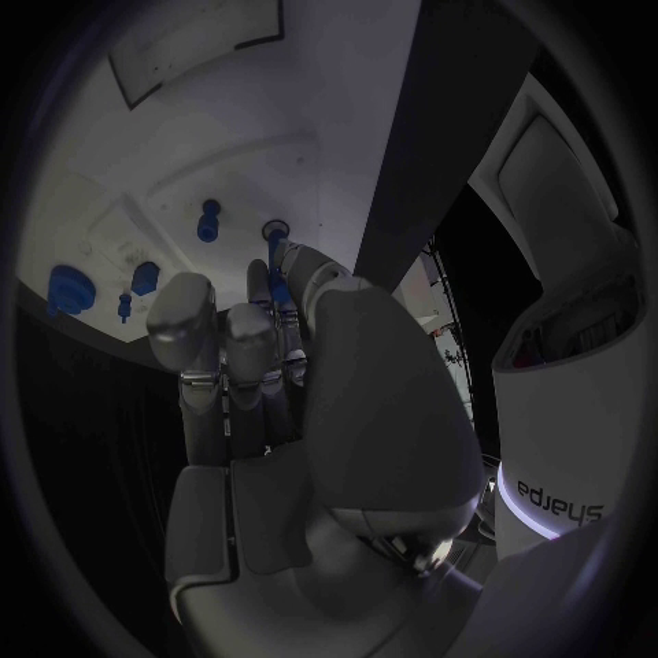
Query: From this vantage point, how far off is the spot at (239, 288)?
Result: 0.191 metres.
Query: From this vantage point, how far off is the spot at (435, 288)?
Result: 2.370 metres.
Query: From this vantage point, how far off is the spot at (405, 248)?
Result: 0.214 metres.
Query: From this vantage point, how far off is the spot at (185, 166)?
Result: 0.071 metres.
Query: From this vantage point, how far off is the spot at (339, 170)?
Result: 0.109 metres.
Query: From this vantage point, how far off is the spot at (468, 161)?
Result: 0.108 metres.
